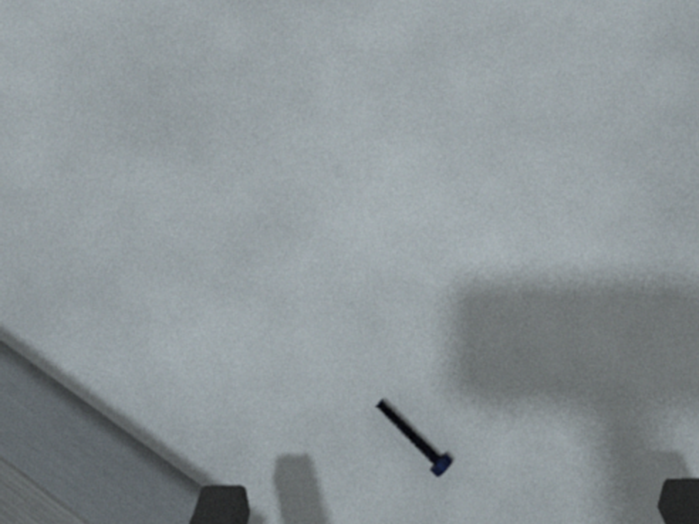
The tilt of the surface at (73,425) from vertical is 0°.
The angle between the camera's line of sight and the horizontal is 81°.
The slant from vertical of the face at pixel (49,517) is 90°.
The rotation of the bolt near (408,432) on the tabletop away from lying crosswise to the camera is 44°.
